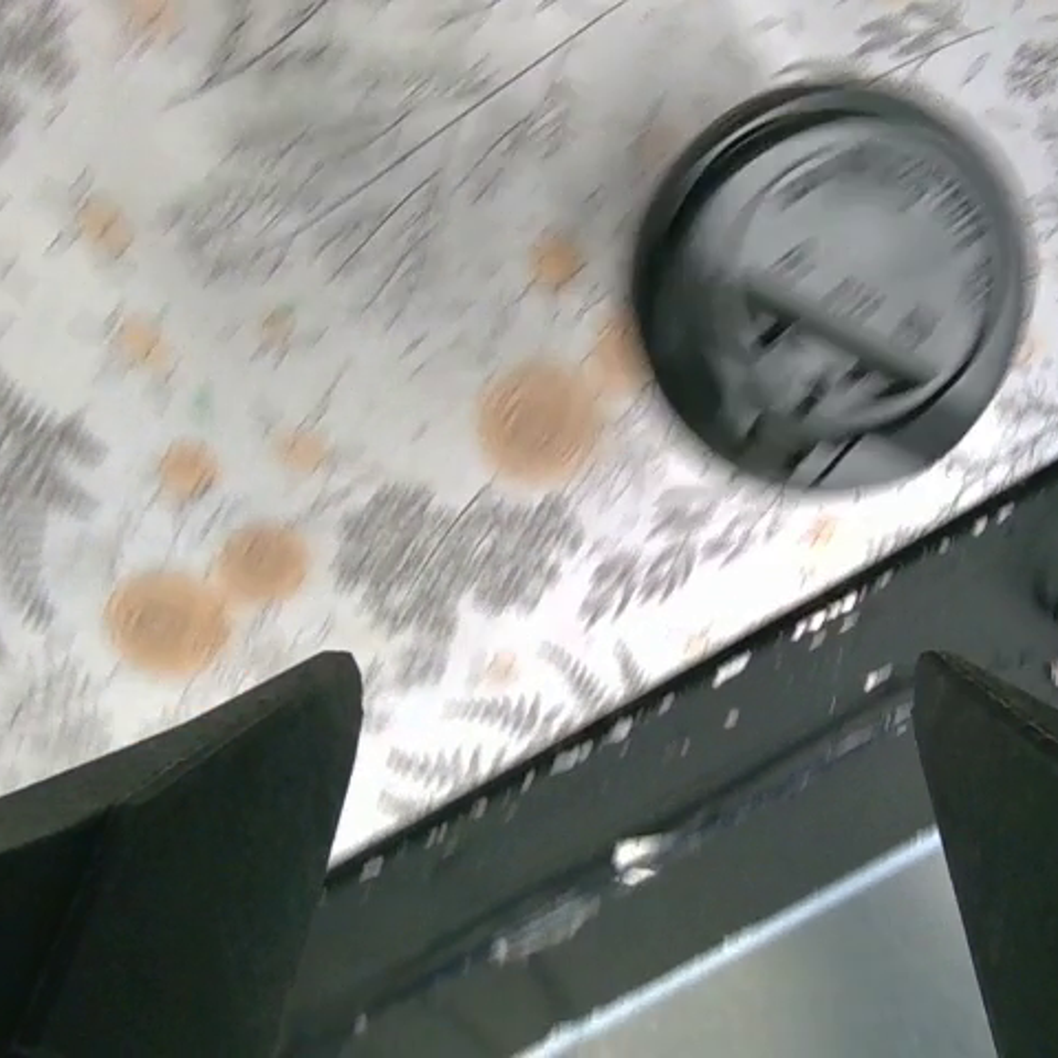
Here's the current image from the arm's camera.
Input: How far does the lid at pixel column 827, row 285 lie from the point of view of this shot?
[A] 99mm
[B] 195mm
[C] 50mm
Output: B
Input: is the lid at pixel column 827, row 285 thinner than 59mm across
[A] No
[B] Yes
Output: A
